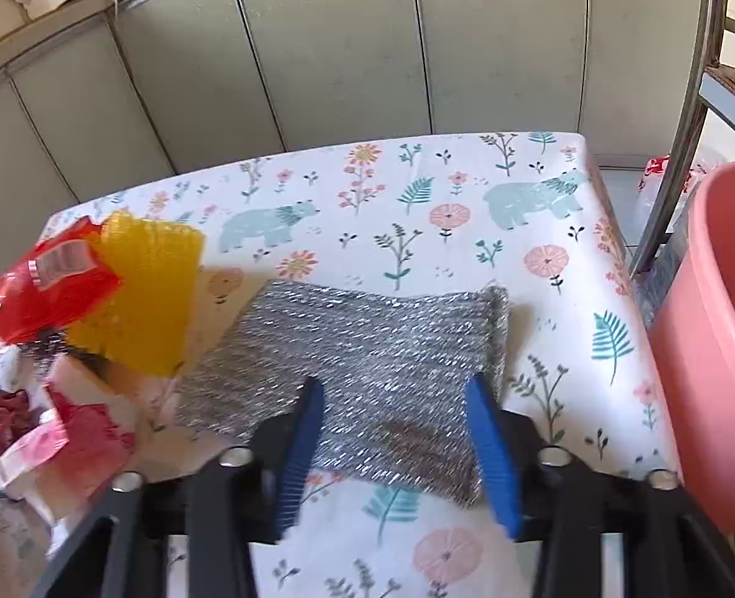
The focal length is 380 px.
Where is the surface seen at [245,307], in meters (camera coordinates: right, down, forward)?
(-0.063, 0.005, 0.192)

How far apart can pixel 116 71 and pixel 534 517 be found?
115.4cm

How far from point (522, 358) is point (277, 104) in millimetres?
939

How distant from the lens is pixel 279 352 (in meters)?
0.166

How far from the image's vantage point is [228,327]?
18.8 centimetres

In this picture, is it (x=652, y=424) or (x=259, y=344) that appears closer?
(x=652, y=424)

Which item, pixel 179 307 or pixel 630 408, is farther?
pixel 179 307

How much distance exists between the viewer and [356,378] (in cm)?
15.2

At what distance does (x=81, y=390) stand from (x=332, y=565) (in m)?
0.123

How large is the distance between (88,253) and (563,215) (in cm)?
23.7

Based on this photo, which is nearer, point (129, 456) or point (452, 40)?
point (129, 456)

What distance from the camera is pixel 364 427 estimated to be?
13.9 centimetres

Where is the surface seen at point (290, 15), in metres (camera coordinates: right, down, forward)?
(-0.186, -0.634, 0.680)

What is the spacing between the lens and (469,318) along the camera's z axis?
152 millimetres

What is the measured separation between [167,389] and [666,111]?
1.193 m

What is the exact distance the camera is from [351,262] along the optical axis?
20.1cm

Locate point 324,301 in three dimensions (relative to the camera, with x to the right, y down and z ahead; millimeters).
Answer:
(-20, 1, 177)

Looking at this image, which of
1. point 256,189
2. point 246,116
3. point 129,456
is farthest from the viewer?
point 246,116

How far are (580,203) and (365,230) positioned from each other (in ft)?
0.403

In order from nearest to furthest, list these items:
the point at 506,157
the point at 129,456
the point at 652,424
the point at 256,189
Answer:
the point at 652,424 → the point at 129,456 → the point at 506,157 → the point at 256,189

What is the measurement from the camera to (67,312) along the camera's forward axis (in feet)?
0.398

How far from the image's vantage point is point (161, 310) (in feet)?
0.548

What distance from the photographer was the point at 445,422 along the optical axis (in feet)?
0.439
